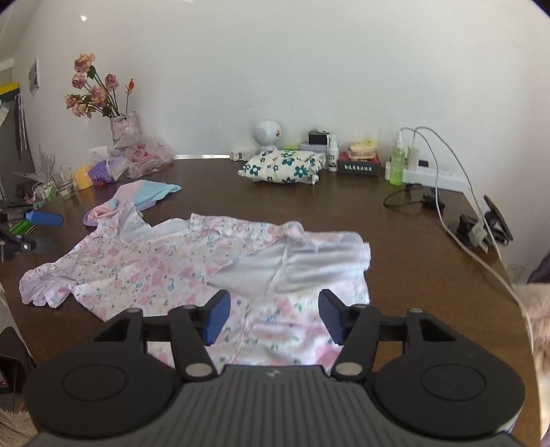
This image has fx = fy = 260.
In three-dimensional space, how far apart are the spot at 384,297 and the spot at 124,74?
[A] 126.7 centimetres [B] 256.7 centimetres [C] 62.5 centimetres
A
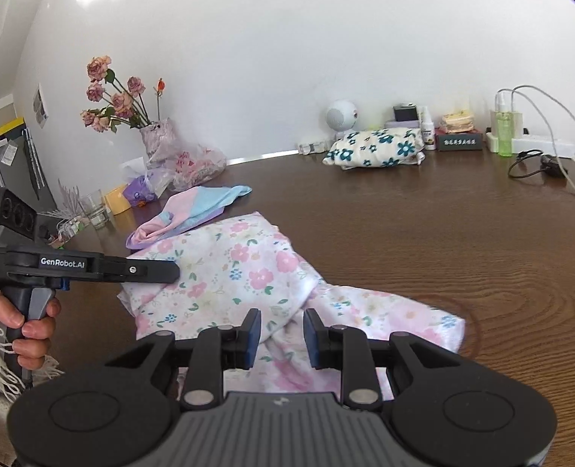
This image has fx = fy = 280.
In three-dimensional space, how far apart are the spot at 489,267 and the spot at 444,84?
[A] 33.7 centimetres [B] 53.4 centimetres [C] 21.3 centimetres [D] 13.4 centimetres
B
